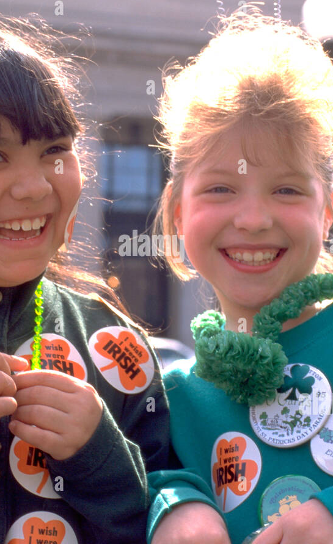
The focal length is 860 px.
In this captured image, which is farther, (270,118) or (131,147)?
(131,147)

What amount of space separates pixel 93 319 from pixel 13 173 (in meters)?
0.44

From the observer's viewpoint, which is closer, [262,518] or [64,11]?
[262,518]

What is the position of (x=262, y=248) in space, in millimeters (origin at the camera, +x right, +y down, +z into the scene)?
(210, -52, 1881)

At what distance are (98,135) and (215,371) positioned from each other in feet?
2.88

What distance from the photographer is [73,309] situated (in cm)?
191

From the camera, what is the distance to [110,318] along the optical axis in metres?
1.95

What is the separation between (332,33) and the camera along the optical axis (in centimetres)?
585

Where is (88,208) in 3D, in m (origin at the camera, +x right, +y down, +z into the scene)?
(-1.06, -0.87, 11.68)

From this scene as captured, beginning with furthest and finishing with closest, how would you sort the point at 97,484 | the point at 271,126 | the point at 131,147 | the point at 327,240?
the point at 131,147 → the point at 327,240 → the point at 271,126 → the point at 97,484

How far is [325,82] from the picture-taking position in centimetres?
207

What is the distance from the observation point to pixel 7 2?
10.8 metres

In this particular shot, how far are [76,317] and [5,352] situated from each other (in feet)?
0.75

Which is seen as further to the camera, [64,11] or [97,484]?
[64,11]

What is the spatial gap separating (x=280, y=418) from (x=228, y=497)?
19cm

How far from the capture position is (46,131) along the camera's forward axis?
1670 millimetres

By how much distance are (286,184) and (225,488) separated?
659 millimetres

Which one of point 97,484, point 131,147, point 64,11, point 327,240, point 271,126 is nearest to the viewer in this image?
point 97,484

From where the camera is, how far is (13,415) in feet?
5.04

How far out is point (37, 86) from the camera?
1.69 m

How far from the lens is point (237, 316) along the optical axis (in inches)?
77.9

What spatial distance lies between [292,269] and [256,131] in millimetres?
313

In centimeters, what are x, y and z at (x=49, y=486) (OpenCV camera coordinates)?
(-23, 42, 165)
